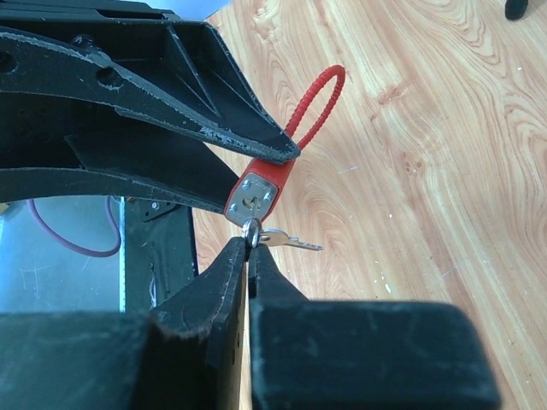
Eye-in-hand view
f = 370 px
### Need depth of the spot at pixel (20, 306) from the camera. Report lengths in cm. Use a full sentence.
The range from the camera to the spot at pixel (20, 306) is 60.3 cm.

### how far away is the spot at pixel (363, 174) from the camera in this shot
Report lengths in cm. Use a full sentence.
The camera is separated from the spot at pixel (363, 174) by 39.2 cm.

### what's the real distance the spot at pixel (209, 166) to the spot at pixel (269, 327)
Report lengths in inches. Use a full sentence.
The spot at pixel (209, 166) and the spot at pixel (269, 327) are 6.4 in apart.

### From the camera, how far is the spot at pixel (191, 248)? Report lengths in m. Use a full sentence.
From the lens, the spot at pixel (191, 248) is about 0.470 m away.

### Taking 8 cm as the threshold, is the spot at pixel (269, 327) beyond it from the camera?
no

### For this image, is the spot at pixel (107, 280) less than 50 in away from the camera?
yes

